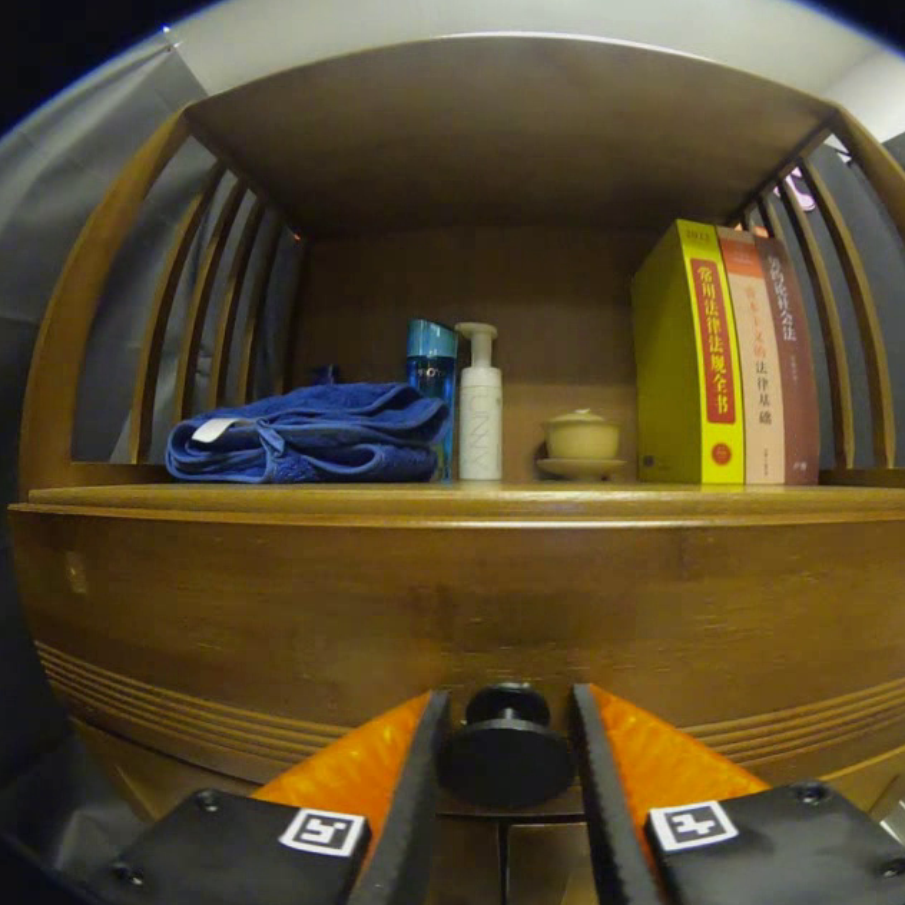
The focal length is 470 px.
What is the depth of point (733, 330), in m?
0.34
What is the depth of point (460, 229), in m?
0.50
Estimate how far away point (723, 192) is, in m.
0.38
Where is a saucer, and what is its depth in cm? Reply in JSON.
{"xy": [564, 466], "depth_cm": 43.6}
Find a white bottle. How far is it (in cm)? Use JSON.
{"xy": [481, 391], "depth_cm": 45.9}
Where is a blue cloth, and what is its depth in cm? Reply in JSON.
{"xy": [322, 434], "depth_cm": 25.2}
